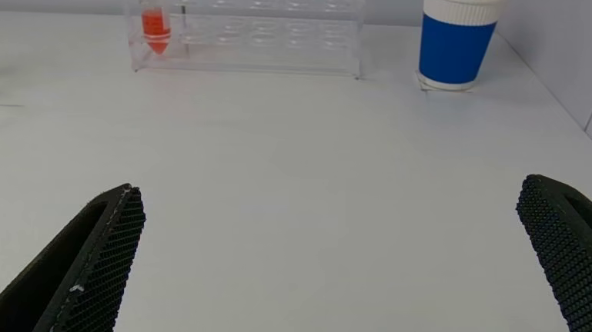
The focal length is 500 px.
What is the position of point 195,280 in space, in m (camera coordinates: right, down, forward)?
(-0.058, 0.067, 0.284)

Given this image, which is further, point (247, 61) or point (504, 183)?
point (247, 61)

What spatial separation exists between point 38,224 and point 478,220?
293 mm

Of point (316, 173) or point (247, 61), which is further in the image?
point (247, 61)

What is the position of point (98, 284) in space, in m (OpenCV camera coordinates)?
(-0.038, 0.023, 0.093)

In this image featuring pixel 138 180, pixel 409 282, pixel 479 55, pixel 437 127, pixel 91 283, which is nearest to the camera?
pixel 91 283

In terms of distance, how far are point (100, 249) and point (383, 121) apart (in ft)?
1.254

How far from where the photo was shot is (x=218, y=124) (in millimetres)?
439

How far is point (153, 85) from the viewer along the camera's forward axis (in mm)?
500

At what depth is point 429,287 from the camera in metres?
0.287

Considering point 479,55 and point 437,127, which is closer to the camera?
point 437,127

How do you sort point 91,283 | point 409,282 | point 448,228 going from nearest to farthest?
point 91,283 < point 409,282 < point 448,228

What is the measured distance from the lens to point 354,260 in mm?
304

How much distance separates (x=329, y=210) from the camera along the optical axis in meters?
0.345

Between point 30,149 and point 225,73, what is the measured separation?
0.685 feet

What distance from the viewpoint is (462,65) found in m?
0.498

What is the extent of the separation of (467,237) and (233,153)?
188 mm

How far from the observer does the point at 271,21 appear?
0.666m

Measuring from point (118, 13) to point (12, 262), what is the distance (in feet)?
1.592

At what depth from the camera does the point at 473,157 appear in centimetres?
41.1

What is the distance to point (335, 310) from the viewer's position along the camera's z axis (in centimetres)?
26.9

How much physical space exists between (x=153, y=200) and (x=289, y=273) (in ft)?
0.382

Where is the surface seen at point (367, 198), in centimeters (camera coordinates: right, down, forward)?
(5.1, 2.4, 35.7)
